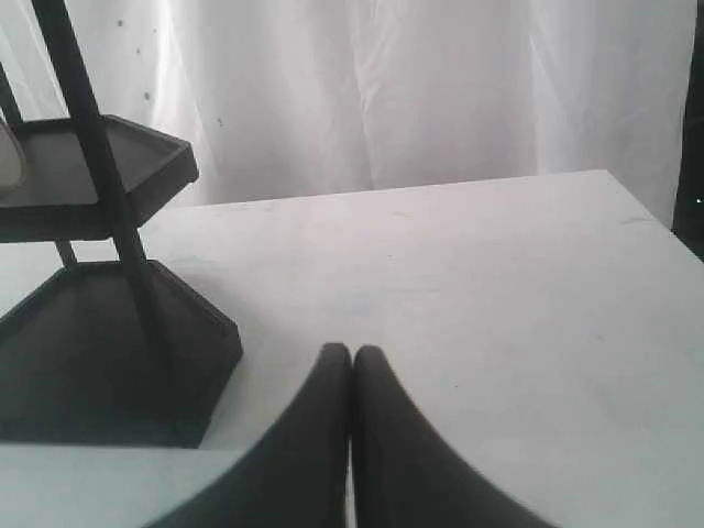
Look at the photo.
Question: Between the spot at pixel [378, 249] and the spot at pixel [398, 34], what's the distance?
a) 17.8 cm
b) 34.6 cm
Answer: b

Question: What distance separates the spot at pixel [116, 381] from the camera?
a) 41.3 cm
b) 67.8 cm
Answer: a

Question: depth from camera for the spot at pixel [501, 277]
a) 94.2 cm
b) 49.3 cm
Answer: b

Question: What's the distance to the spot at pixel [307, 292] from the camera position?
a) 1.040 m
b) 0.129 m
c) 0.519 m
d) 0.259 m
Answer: c

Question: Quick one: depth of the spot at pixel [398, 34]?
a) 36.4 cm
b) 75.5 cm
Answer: b

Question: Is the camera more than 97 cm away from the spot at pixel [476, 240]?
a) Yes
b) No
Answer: b

